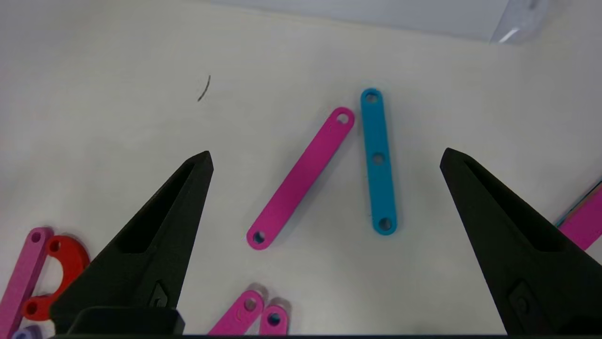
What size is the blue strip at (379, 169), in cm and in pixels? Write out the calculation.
True size ≈ 11.7 cm
Edge pixels: (371, 88), (386, 234)
Size in pixels = √((386 − 371)² + (234 − 88)²) = 147 px
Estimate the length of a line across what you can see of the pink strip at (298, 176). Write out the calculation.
True size ≈ 2.0 cm
Edge pixels: (290, 171), (311, 185)
Size in pixels = √((311 − 290)² + (185 − 171)²) = 25 px
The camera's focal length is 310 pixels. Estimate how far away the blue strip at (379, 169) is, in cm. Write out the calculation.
Depth = focal length × true size ÷ size in pixels = 310 × 11.7 ÷ 147 = 24.7 cm
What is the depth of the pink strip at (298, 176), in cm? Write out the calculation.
Depth = focal length × true size ÷ size in pixels = 310 × 2.0 ÷ 25 = 24.8 cm
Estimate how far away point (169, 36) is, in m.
0.295
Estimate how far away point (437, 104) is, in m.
0.249
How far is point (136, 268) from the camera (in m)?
0.074
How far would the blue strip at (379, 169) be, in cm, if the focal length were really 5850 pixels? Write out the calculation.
Depth = focal length × true size ÷ size in pixels = 5850 × 11.7 ÷ 147 = 465.6 cm
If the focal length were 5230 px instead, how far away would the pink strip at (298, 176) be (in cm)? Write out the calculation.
Depth = focal length × true size ÷ size in pixels = 5230 × 2.0 ÷ 25 = 418.4 cm
